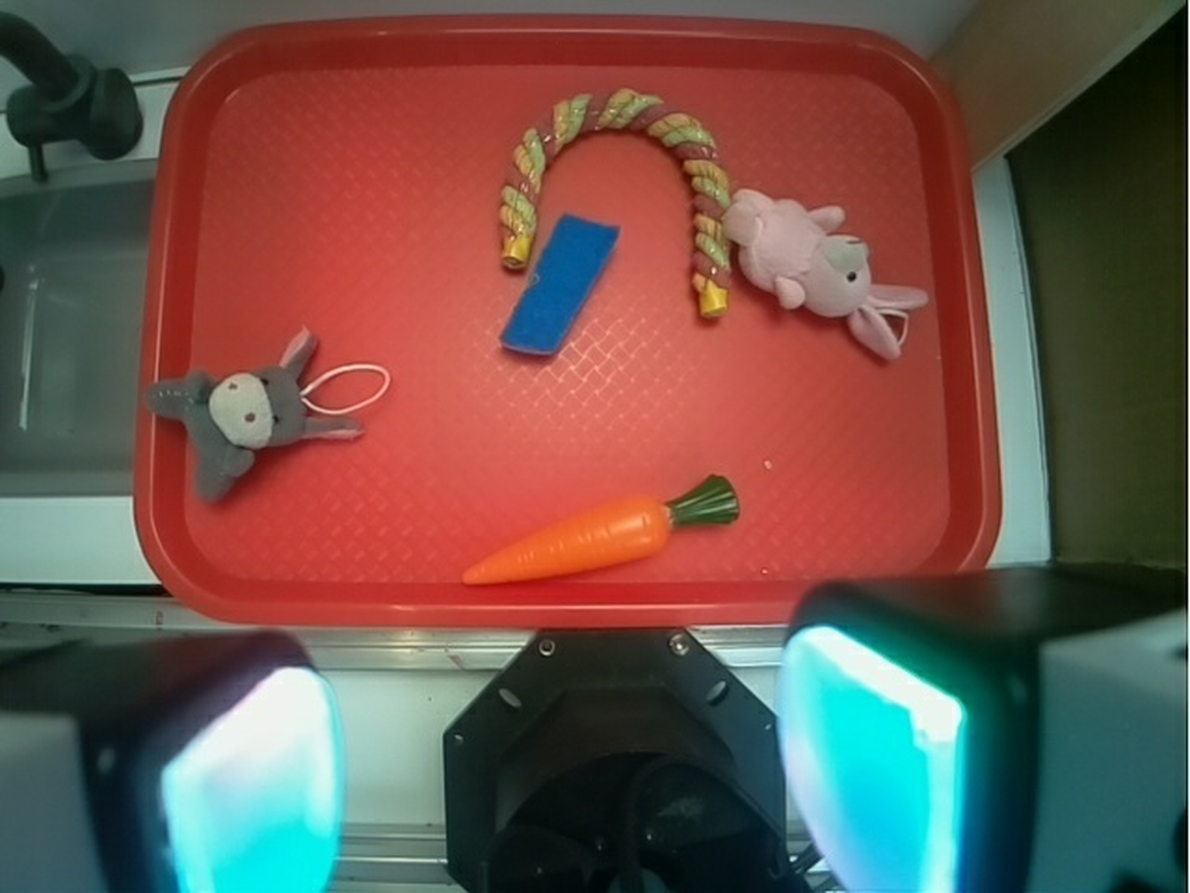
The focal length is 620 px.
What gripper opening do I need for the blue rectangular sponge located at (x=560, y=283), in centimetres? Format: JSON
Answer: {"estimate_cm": 2.7}
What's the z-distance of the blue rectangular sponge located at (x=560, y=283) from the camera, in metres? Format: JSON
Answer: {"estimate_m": 0.278}
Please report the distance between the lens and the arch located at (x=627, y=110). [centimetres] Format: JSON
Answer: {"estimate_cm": 29.8}
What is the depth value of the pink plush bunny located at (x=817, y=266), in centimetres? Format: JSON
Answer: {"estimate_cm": 27.2}
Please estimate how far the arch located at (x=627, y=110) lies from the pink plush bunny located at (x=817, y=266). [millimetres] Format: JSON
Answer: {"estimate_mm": 122}
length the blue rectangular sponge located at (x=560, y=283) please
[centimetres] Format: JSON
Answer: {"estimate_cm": 6.9}
